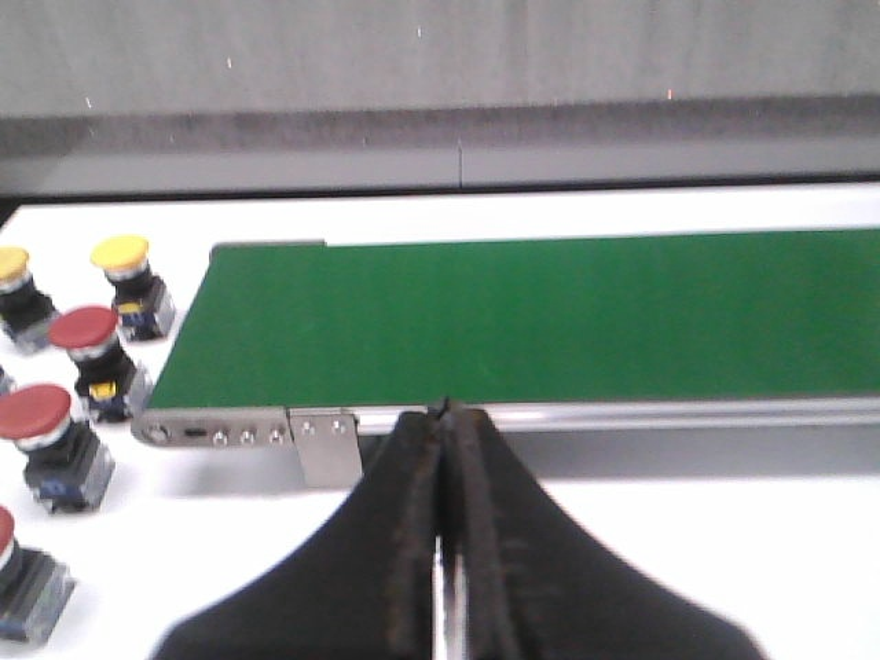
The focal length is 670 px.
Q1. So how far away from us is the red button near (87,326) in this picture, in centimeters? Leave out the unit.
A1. 39.5

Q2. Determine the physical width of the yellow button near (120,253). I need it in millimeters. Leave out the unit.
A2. 37

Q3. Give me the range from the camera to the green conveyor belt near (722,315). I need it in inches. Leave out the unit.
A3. 15.3

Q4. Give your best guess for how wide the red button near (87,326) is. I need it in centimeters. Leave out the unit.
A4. 3.8

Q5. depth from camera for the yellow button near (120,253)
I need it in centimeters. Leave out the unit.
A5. 45.2

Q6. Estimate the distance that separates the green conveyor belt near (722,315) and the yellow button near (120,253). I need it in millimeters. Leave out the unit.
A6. 382

